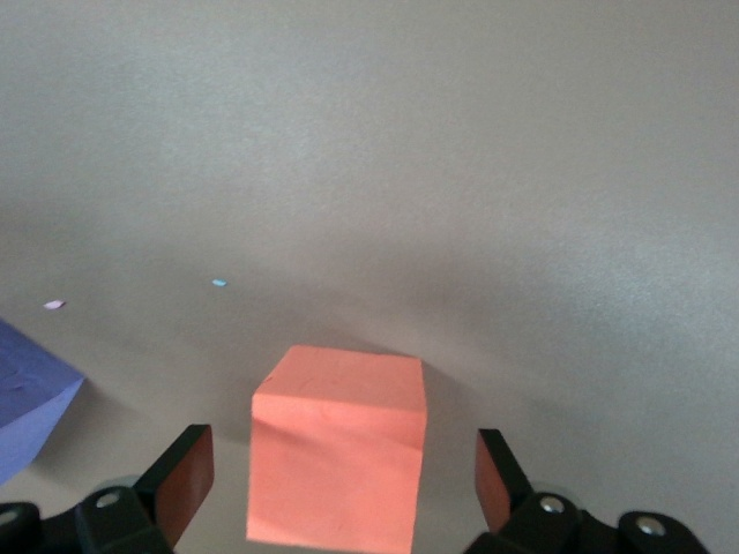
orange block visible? yes
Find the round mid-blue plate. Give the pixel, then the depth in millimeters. I don't see the round mid-blue plate anywhere in the frame.
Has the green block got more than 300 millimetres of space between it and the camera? I'd need a view that shows the green block, and this one doesn't.
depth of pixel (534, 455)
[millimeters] 221 millimetres
